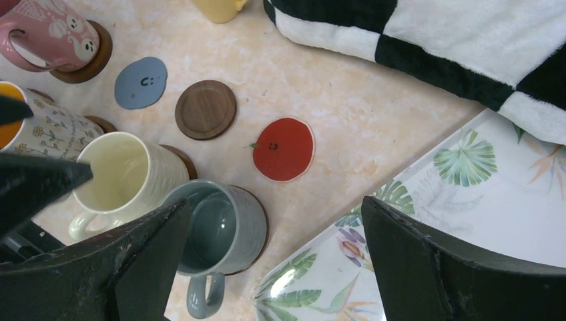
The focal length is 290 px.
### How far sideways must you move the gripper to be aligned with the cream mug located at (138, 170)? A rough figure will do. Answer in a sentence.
Measured left/right from the fingertips, the cream mug located at (138, 170) sits 0.19 m left.

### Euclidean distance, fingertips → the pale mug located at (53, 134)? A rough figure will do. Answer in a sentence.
The straight-line distance between the gripper tips and the pale mug located at (53, 134) is 0.31 m.

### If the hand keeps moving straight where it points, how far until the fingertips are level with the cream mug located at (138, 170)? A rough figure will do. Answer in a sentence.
The gripper's remaining advance to be level with the cream mug located at (138, 170) is 0.16 m.

